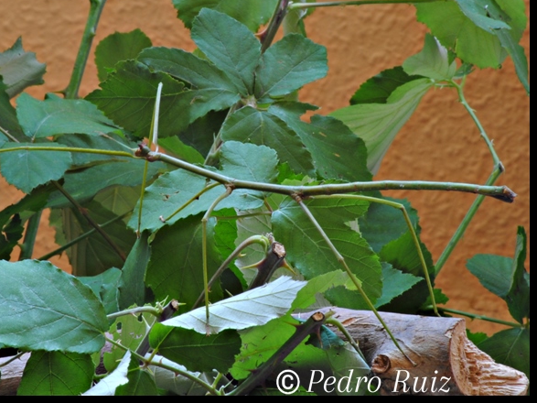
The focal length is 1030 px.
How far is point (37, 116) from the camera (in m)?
0.352
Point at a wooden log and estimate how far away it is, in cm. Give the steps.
Position in the image: (427, 354)
Endpoints: (299, 316), (526, 389)
Apparent span = √((526 − 299)² + (389 − 316)²) = 238 px
Physical span ≈ 6.2 cm
Depth = focal length × physical span / apparent span = 1030 × 6.2 / 238 = 26.8 cm
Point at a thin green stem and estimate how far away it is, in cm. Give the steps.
Position in the image: (478, 199)
Endpoints: (434, 303), (466, 76)
Apparent span = √((466 − 434)² + (303 − 76)²) = 229 px
Physical span ≈ 8.7 cm
Depth = focal length × physical span / apparent span = 1030 × 8.7 / 229 = 39.1 cm
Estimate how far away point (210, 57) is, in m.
0.339
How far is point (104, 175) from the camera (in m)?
0.359
